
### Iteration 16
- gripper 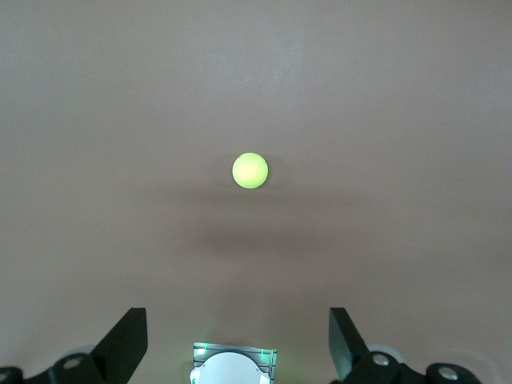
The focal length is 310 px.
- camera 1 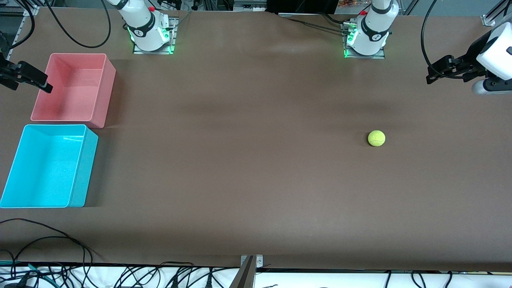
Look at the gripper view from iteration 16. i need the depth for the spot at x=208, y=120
22.7 inches

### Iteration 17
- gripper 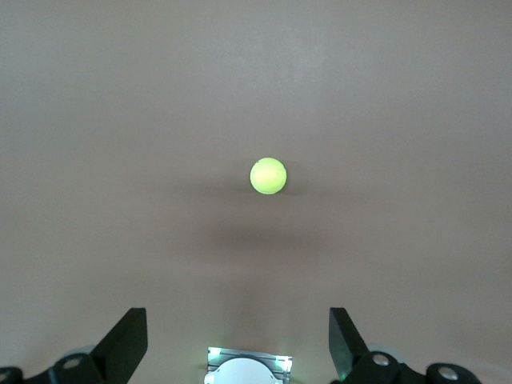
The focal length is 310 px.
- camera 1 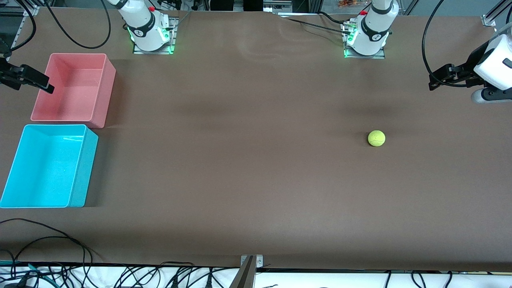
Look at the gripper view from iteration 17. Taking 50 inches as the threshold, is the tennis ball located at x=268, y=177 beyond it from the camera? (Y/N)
N
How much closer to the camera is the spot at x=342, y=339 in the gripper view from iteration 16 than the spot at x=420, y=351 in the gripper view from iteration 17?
21.3 inches

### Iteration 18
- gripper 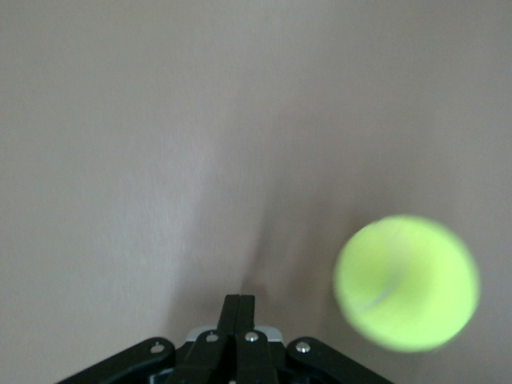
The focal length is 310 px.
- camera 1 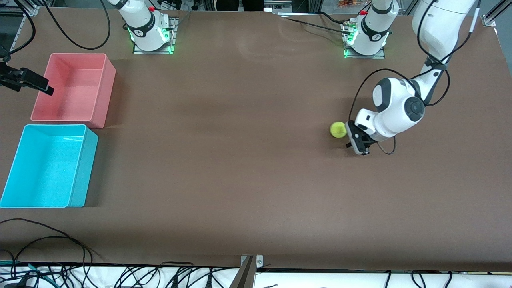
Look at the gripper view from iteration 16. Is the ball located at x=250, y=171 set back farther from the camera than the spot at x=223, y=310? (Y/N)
N
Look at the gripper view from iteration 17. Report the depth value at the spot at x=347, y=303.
25.5 inches
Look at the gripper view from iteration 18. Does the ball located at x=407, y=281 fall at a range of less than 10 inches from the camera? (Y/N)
Y
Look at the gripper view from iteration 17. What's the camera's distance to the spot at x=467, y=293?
24.5 inches
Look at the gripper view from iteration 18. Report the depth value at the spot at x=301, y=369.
4.0 inches
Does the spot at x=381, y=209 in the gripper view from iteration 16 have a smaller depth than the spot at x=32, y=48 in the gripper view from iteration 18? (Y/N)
N
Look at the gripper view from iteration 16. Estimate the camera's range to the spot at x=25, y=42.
21.6 inches
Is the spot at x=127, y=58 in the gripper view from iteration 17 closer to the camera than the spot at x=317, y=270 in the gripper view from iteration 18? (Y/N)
N
